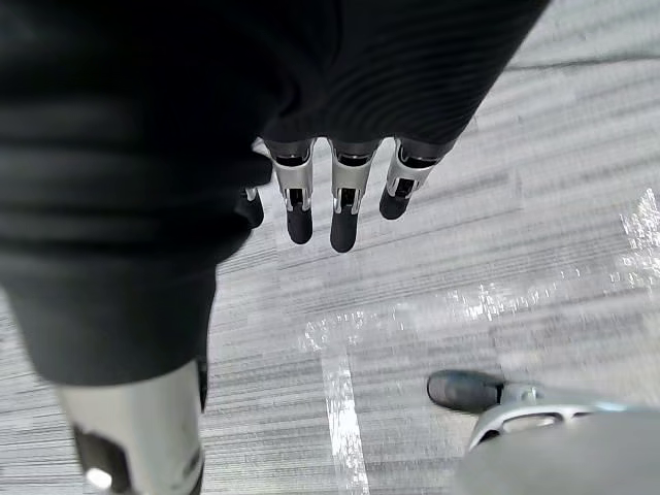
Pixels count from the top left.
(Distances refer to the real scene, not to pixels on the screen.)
- distance from the spot at pixel <327, 98> to the spot at pixel <233, 375>: 27.0 inches
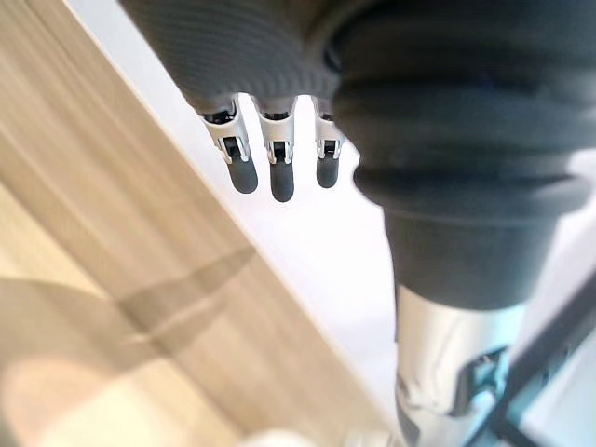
- distance from the spot at pixel <504, 154> to the spot at pixel <49, 129>: 5.7 inches
